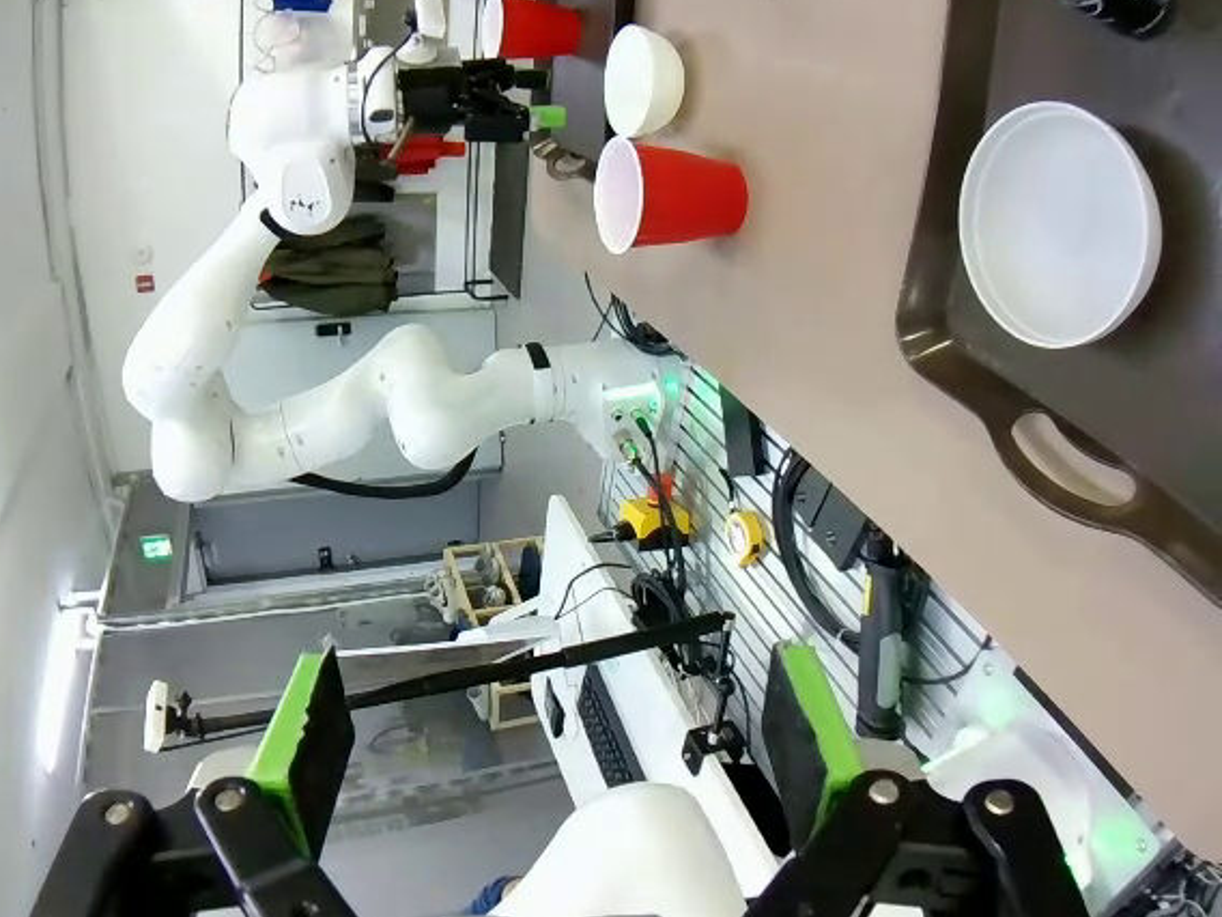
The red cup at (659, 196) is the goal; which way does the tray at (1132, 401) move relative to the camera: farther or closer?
farther
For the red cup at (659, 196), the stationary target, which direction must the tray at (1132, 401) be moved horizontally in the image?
left
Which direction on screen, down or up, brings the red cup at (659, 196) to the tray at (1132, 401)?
down
